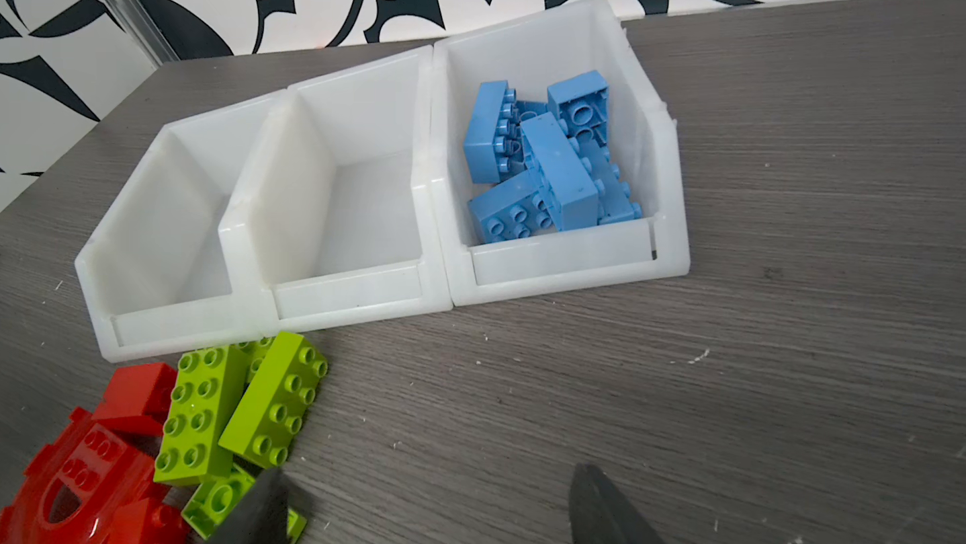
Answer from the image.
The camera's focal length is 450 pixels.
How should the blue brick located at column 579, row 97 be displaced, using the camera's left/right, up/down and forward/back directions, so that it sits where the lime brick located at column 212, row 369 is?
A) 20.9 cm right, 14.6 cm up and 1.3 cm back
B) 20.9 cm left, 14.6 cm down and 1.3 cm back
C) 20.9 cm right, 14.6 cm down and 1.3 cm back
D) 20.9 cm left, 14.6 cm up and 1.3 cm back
B
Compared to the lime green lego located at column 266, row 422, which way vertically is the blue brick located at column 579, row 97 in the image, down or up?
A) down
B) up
B
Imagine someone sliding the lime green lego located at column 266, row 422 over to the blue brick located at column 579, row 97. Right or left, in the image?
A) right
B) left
A
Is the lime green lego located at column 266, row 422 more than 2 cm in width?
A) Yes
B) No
A
